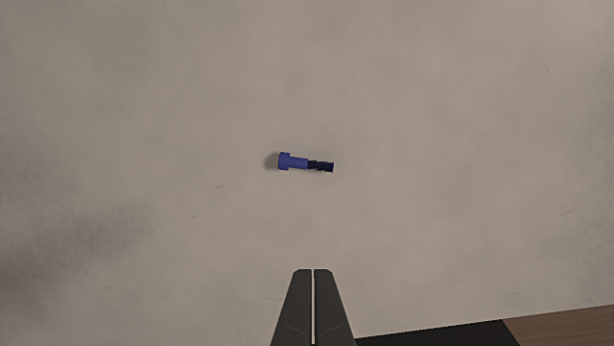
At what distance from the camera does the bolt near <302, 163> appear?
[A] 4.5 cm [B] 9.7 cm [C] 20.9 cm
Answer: C
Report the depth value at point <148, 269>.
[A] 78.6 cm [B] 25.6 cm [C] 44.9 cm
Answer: B
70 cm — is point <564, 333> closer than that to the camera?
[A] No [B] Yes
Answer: A
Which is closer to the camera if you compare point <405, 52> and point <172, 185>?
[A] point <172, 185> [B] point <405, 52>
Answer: B
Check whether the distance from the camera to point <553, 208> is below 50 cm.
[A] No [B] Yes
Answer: B
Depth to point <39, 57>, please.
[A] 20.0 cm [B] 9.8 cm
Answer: A
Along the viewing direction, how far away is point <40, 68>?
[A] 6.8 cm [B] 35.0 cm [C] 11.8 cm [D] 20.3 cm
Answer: D
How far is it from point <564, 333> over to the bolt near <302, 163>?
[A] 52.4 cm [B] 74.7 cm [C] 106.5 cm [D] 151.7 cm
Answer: D
